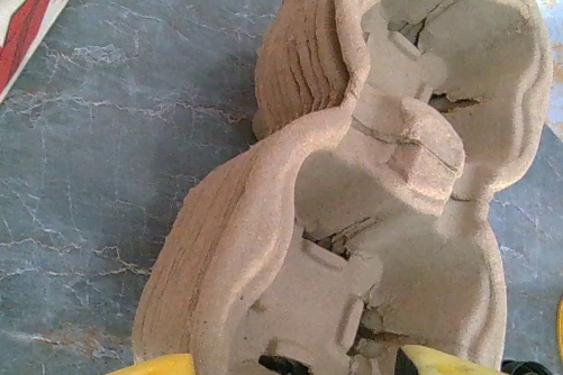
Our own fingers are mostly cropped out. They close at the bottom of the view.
> After a 4cm push forward along its pointing axis, is the end effector still shy of the brown pulp cup carrier?
Yes
> Would lining up on the brown pulp cup carrier mean heading right?
Yes
